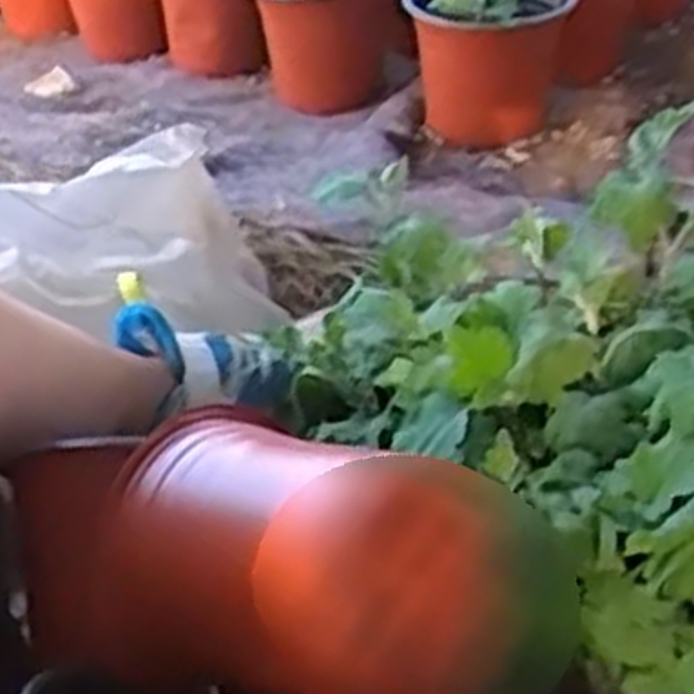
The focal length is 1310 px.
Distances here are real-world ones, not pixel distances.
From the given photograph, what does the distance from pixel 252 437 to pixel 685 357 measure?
6.84 inches

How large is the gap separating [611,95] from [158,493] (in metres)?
0.687

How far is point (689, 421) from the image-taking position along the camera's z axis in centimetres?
51.4

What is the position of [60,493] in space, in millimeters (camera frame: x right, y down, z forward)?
(-124, 63, 558)

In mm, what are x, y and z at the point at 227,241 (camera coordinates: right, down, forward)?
(-77, -68, 835)

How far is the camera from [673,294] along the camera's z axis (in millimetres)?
669

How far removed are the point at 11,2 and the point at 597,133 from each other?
2.147 ft

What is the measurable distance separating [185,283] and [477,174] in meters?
0.304

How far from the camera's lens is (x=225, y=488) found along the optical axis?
0.532 m

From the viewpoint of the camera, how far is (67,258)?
792mm

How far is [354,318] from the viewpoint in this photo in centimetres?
66.8

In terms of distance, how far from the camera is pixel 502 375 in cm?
59.7

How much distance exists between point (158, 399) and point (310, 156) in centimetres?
38.2

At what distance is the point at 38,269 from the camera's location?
79.8 centimetres

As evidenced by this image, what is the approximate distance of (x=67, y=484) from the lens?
557mm

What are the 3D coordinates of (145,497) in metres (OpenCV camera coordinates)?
(-0.085, 0.063, 0.546)

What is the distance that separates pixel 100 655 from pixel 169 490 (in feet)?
0.241

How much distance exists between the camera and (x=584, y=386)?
2.124 feet
